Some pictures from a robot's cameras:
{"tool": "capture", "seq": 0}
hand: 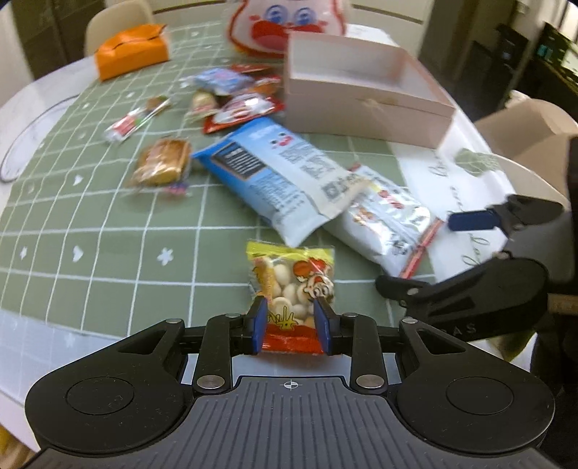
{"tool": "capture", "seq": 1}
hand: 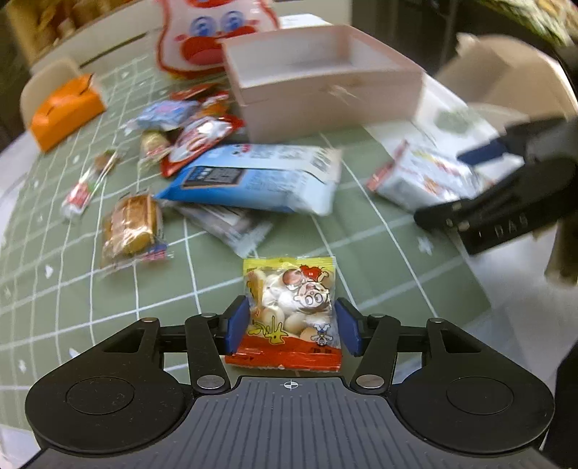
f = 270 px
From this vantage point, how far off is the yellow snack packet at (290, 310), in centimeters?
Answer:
14.5
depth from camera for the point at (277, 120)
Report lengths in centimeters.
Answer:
23.9
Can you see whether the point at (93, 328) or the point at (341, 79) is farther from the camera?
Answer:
point at (341, 79)
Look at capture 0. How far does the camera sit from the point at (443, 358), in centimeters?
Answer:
6.4
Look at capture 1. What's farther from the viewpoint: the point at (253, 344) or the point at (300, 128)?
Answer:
point at (300, 128)
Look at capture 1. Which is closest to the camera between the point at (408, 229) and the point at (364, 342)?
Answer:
point at (364, 342)
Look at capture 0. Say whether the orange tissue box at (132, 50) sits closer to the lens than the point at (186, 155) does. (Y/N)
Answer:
N
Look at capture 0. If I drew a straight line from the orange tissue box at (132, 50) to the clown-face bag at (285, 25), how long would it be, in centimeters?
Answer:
29.5
